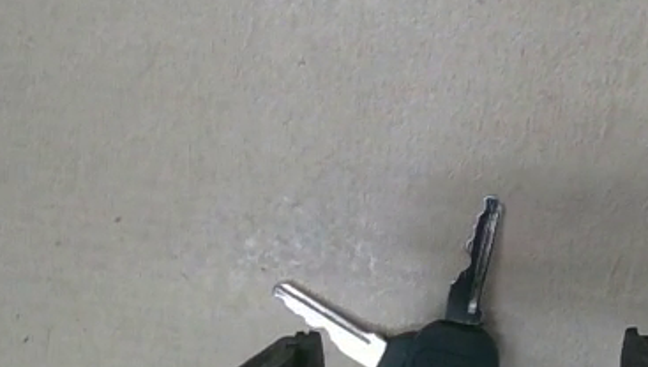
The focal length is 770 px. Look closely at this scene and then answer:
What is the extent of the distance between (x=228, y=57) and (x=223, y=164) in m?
0.03

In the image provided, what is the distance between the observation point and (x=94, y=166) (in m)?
0.21

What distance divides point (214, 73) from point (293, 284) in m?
0.06

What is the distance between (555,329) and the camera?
175 millimetres

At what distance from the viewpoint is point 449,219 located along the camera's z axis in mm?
178

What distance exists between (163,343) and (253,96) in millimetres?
73

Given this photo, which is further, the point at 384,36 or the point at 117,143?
the point at 117,143

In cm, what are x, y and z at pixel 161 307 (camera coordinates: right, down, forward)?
(-4.1, 3.3, 21.2)

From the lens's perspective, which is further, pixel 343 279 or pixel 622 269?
pixel 343 279

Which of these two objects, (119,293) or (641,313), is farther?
(119,293)

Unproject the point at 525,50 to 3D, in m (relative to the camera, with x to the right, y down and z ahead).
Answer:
(0.043, -0.029, 0.162)

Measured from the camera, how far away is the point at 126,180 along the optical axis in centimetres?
20.6

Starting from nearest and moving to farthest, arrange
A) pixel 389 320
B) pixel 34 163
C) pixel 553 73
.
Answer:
pixel 553 73, pixel 389 320, pixel 34 163

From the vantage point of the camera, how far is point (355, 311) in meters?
0.19

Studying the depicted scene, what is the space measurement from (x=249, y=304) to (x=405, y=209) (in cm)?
5.0

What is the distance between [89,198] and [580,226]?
0.407 ft

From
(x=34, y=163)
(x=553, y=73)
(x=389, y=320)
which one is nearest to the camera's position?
(x=553, y=73)

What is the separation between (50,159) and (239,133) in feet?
0.17

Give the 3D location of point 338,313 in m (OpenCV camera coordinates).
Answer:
(0.004, 0.032, 0.194)

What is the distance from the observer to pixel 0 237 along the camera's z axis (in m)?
0.22

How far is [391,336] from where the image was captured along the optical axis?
0.19 metres

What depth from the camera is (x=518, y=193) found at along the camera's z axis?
17.0cm

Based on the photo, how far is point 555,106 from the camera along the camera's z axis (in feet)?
0.53
